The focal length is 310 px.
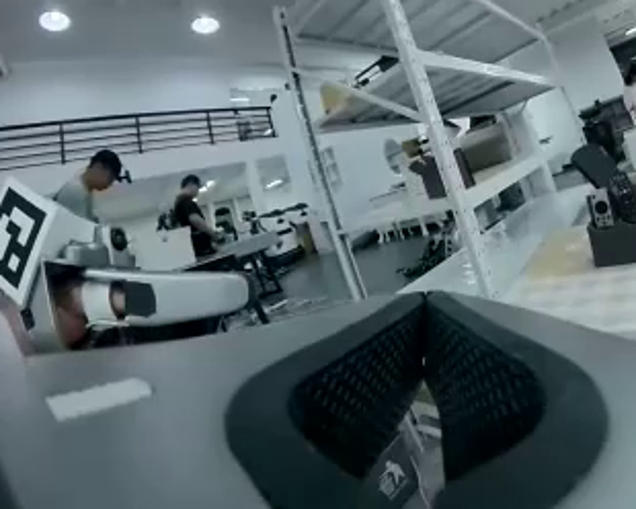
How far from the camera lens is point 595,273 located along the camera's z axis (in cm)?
54.0

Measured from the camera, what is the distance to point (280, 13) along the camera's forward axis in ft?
3.681

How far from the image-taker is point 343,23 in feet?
3.701

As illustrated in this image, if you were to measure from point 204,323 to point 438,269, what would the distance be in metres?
1.339

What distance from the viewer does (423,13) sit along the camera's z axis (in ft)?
3.616

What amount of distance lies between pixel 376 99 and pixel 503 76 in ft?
2.139

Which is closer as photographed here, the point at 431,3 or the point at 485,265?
the point at 485,265

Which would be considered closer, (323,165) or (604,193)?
(604,193)

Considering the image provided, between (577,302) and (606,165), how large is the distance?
115.3 centimetres

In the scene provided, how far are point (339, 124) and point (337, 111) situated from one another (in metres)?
0.189

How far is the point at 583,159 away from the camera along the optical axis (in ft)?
3.304

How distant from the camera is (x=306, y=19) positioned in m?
1.055

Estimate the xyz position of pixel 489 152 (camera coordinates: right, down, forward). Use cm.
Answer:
(99.0, -55.9, 157.1)

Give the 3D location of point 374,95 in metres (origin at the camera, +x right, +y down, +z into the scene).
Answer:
(0.164, -0.516, 0.930)

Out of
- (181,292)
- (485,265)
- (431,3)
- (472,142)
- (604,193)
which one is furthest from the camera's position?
(472,142)

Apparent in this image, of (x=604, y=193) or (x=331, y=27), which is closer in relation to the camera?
(x=604, y=193)

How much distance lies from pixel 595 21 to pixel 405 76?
5328mm

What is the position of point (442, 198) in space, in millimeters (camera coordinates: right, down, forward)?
(384, -165, 925)

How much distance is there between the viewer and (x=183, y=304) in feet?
0.685

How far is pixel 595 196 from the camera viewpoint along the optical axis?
0.536m

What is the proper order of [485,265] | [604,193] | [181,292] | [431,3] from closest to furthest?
1. [181,292]
2. [604,193]
3. [485,265]
4. [431,3]

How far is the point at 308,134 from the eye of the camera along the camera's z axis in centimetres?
119.3

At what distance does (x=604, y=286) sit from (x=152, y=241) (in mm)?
2031
